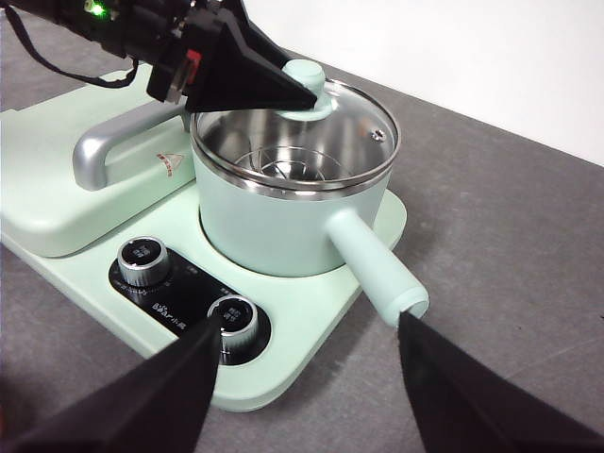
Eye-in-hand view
the knob @ (143, 261) lateral side	left
tool tip to the knob @ (143, 261) along axis (millimetres)	168
